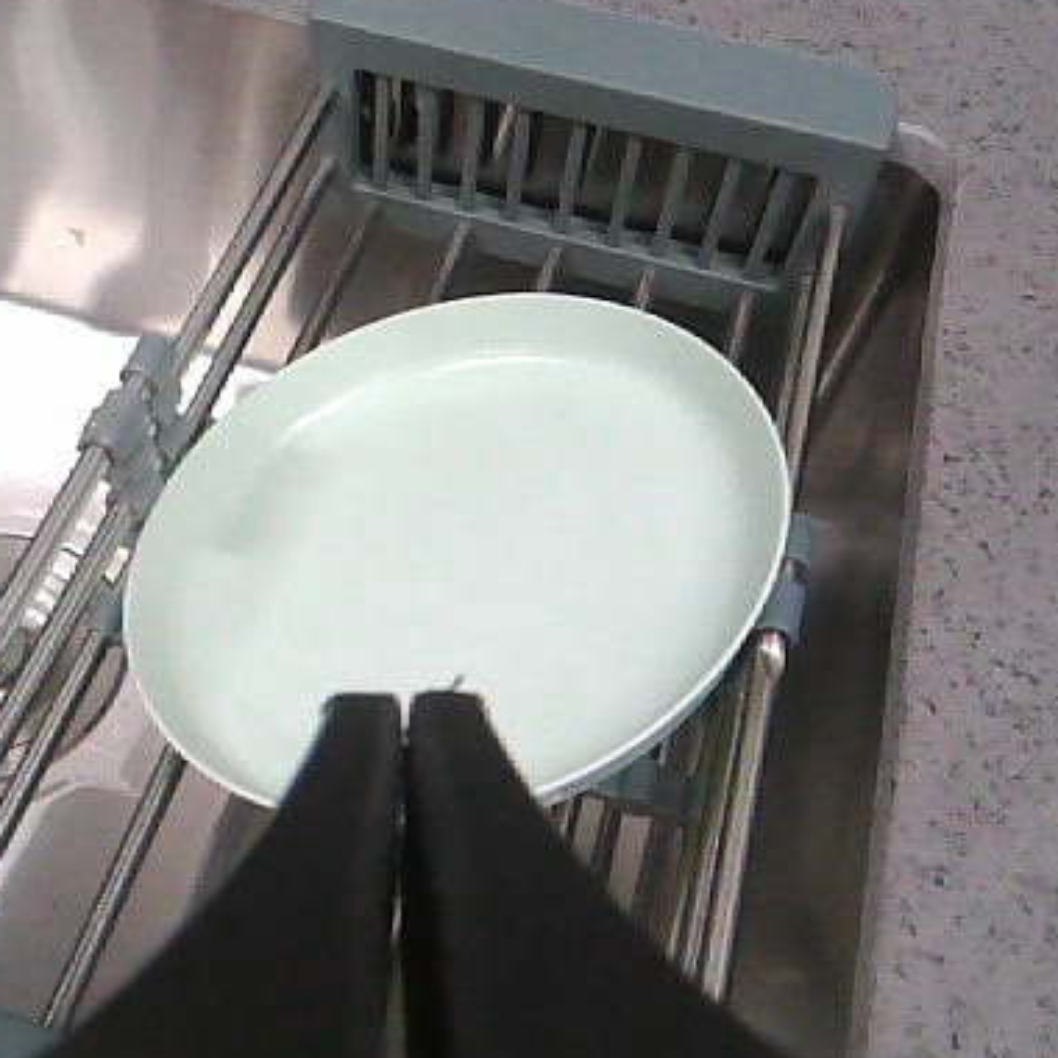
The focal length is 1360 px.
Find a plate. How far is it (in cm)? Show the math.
Pixel: (516, 499)
Opposite edges: (136, 551), (782, 544)
Apparent span = sqrt((782 - 136)**2 + (551 - 544)**2) = 646 px
True span ~ 17.5 cm
Depth = focal length * true span / apparent span = 1360 * 17.5 / 646 = 36.8 cm
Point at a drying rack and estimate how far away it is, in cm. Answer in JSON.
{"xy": [666, 171], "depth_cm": 46.7}
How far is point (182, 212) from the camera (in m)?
0.561
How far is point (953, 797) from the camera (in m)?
0.303
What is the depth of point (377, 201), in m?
0.504
